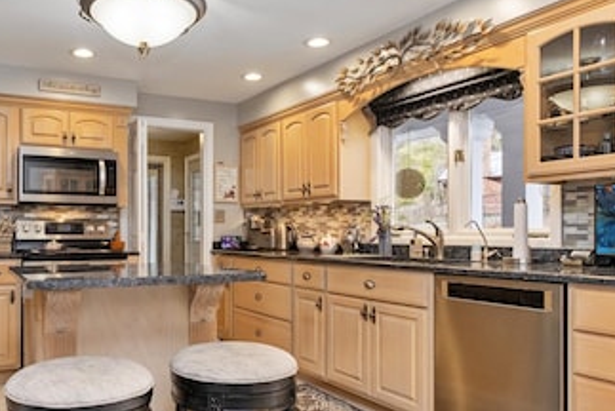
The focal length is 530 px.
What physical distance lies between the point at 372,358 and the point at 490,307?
83 cm

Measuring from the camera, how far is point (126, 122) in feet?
14.7

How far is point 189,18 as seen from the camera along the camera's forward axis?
223cm

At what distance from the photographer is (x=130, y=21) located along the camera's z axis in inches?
84.0

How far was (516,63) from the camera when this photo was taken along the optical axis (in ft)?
10.2

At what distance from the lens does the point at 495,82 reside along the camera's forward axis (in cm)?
330

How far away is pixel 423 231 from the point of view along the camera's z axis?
153 inches

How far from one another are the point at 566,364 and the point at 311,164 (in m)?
2.52

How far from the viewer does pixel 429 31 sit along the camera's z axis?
3.53m

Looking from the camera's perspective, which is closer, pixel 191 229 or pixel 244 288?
pixel 244 288

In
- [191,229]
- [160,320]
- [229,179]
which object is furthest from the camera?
[191,229]

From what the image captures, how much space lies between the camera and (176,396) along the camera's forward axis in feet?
5.87

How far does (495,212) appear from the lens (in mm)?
3526

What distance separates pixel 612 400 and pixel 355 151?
8.21 feet

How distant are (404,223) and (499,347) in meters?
1.64

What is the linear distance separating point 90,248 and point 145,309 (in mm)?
2280

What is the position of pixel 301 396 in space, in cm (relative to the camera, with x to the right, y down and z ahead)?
(-6, 126, 345)

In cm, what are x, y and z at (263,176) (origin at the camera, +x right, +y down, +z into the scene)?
(-45, -27, 504)

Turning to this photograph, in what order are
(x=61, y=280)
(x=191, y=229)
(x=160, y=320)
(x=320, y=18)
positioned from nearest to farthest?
(x=61, y=280) < (x=160, y=320) < (x=320, y=18) < (x=191, y=229)

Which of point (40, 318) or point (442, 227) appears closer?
point (40, 318)

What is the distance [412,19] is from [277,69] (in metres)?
1.25

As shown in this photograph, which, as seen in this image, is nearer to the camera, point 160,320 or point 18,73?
point 160,320

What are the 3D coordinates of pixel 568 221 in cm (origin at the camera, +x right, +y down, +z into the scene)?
(127, 10, 304)
